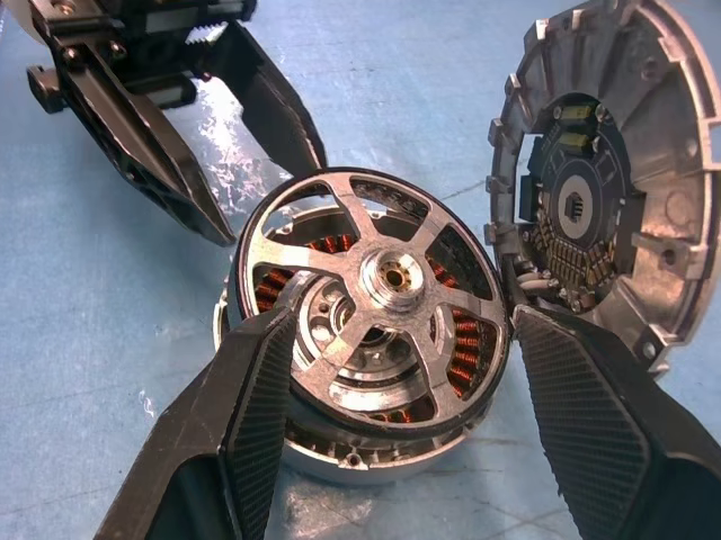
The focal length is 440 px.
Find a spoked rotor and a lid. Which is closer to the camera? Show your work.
Spoked rotor: at (373, 325), depth ≈ 12.4 cm
Lid: at (610, 181), depth ≈ 10.0 cm
Compare the depths: 10.0 < 12.4
Closer to the camera: lid
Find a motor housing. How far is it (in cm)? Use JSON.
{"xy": [338, 457], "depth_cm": 11.6}
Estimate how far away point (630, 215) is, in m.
0.094
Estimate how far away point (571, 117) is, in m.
0.110
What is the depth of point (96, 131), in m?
0.154
